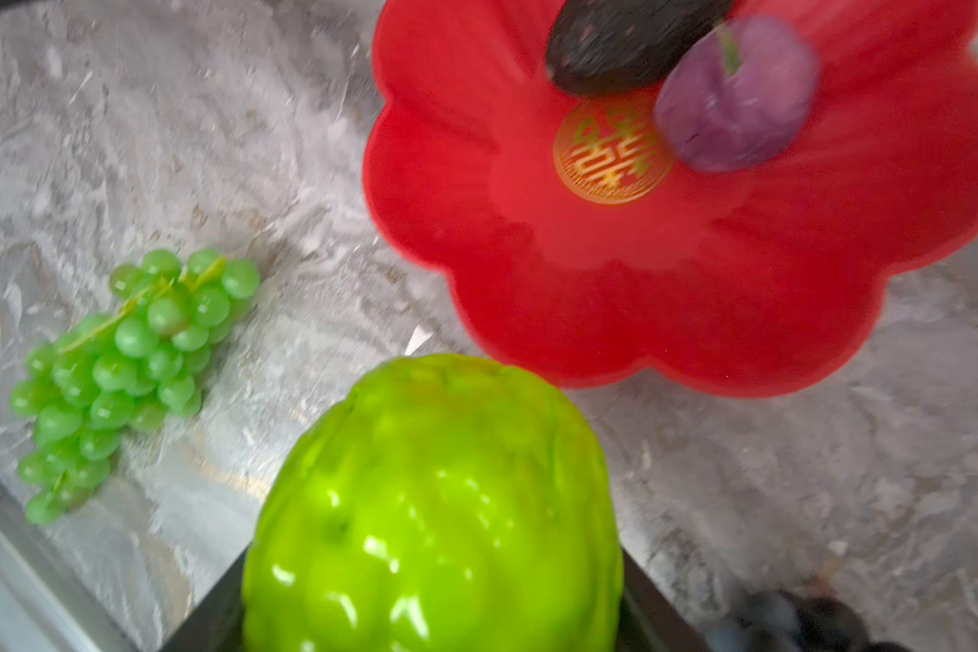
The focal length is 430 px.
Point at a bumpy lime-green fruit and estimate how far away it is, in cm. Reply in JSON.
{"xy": [432, 570], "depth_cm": 5.7}
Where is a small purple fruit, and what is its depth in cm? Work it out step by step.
Location: (734, 103)
Opposite edges: (692, 48), (789, 145)
Size in pixels = √((789 - 692)² + (145 - 48)²) = 137 px
Real size ≈ 5.6 cm
Depth = focal length · real size / size in pixels = 430 · 5.6 / 137 = 17.6 cm
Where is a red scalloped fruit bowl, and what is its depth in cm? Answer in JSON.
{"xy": [717, 281], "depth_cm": 20.0}
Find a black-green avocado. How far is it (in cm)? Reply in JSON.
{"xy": [649, 5], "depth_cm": 19.2}
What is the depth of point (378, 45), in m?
0.22
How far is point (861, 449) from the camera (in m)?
0.19
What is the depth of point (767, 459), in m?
0.20
